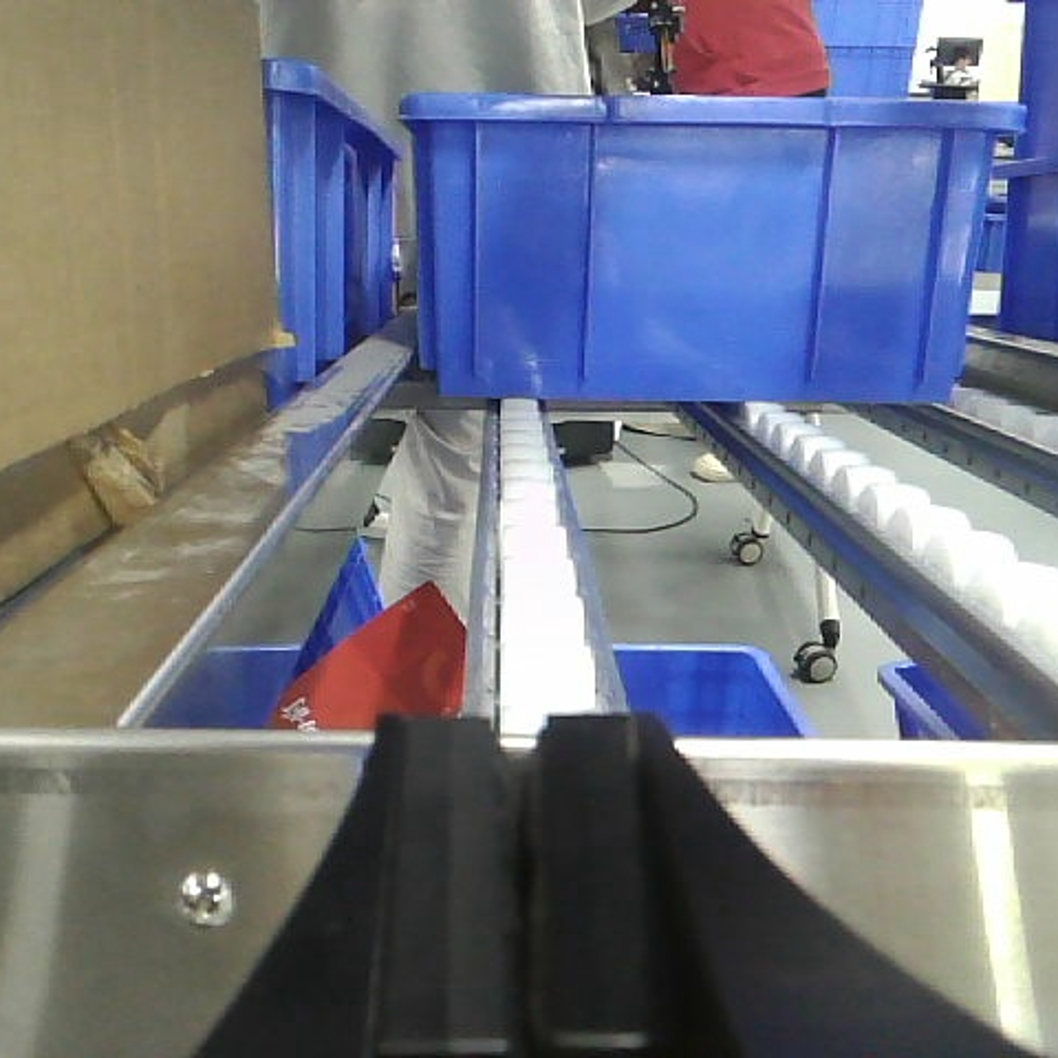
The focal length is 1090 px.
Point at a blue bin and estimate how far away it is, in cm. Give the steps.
Position in the image: (708, 243)
Opposite edges: (419, 247), (973, 247)
Span in pixels = 973 − 419 = 554 px
True span ≈ 32.6 cm
Depth = focal length × true span ÷ span in pixels = 1090 × 32.6 ÷ 554 = 64.1 cm
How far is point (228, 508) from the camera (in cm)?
34.8
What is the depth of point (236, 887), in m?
0.164
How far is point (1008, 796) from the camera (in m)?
0.169
